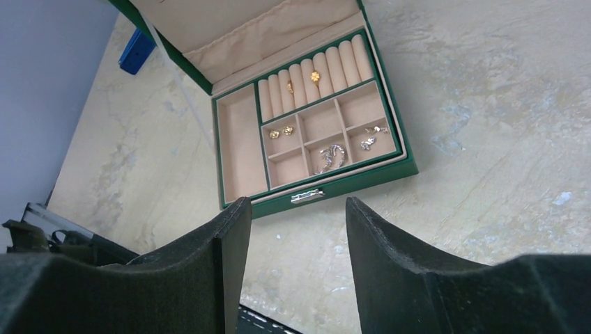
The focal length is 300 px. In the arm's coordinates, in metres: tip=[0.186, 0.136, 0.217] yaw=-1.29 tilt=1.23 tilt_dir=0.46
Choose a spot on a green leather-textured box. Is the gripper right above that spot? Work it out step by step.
Green leather-textured box: at (281, 58)
Going straight down, the gripper lands at: (385, 235)
Gap right in the picture ≈ -0.095 m
Gap up in the picture ≈ 0.215 m
Picture right, in the arm's axes = (cos(yaw), sin(yaw)) = (cos(-1.29), sin(-1.29)) = (0.277, -0.961)
Picture up, in the arm's axes = (-sin(yaw), cos(yaw)) = (0.961, 0.277)
Move = gap right × picture right + gap up × picture up = -0.095 × (0.277, -0.961) + 0.215 × (0.961, 0.277) = (0.180, 0.151) m
Target = tip + move = (0.186, 0.136) + (0.180, 0.151) = (0.366, 0.287) m
Distance to move = √(0.180² + 0.151²) = 0.235 m
Lined up (within 0.02 m)? 0.235 ≥ 0.02, so no
